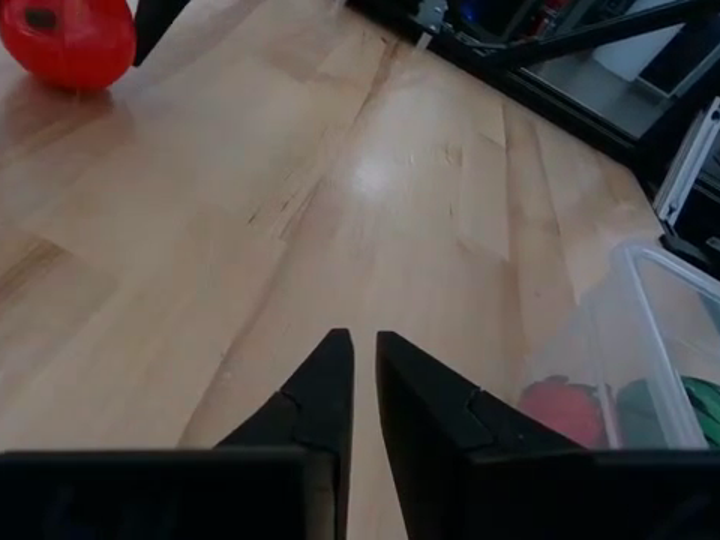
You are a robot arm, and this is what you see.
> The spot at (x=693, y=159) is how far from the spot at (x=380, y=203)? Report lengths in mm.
Roughly 439mm
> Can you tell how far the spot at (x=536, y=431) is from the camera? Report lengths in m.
Roughly 0.065m
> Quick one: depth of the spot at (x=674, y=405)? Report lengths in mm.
Roughly 134mm
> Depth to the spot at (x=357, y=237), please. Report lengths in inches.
Roughly 10.5in
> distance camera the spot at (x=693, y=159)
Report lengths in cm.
Roughly 55.6cm
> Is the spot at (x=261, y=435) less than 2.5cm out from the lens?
No
